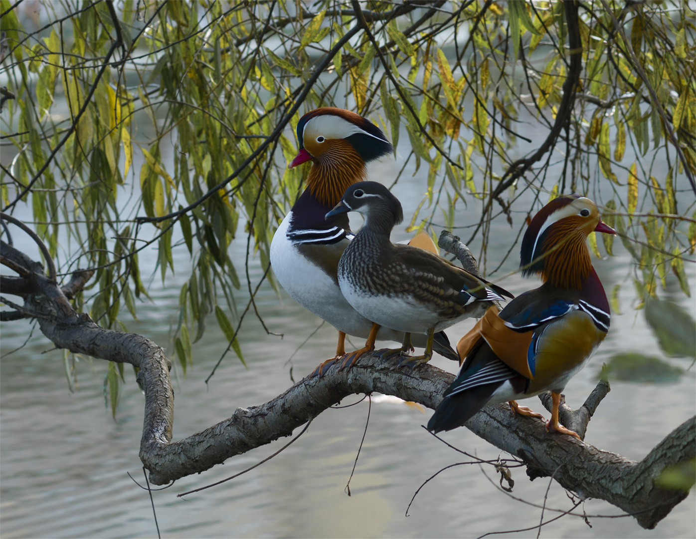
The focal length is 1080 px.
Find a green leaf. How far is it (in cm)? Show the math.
Position in the image: (641, 369)
Endpoints: (607, 365), (683, 373)
Apparent size = √((683 - 607)² + (373 - 365)²) = 76 px
Actual size ≈ 6.5 cm
Depth = focal length · actual size / apparent size = 1080 · 6.5 / 76 = 92.4 cm
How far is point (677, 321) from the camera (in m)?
0.900
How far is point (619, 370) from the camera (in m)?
0.919
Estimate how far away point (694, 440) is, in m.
1.197
